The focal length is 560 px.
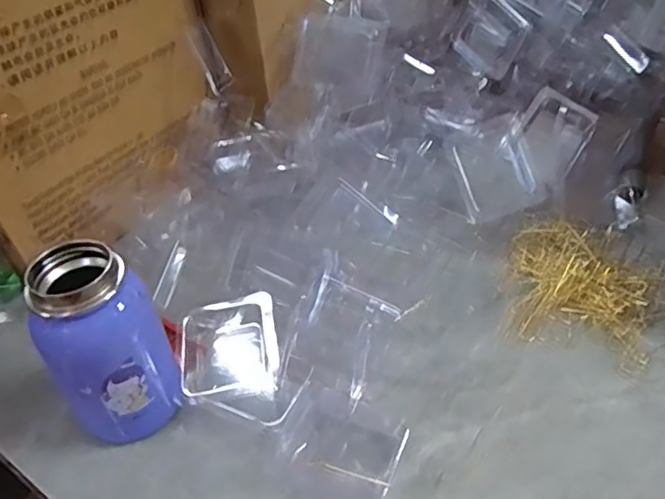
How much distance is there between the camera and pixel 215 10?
605mm

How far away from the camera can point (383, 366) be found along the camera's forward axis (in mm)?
442

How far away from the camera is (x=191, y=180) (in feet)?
1.929

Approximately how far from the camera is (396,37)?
0.609 meters

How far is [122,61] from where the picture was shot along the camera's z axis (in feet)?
1.783

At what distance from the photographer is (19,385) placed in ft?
1.515

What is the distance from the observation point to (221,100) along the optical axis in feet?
2.092

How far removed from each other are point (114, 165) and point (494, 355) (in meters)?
0.405

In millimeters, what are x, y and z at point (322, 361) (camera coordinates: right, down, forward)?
(-8, 87, 441)

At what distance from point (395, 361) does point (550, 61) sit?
41.3 cm

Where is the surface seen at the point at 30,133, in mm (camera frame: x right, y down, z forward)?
(-258, -99, 489)

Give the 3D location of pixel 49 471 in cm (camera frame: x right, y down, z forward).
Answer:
(-20.1, 15.7, 40.4)

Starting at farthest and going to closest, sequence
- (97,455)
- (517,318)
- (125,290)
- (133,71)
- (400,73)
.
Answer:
(400,73) → (133,71) → (517,318) → (97,455) → (125,290)

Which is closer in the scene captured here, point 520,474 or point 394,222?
point 520,474

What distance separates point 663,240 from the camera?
21.50 inches

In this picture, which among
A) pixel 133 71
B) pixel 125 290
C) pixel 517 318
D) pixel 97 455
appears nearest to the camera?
pixel 125 290

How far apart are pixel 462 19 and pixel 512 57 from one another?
7.2 centimetres

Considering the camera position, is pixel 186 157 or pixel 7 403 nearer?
pixel 7 403

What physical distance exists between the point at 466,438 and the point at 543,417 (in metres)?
0.060

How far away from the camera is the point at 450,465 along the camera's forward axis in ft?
1.259

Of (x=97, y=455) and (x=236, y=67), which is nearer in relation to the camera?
(x=97, y=455)

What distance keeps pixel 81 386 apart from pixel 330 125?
0.367 metres

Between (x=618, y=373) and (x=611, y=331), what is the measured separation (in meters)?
0.037
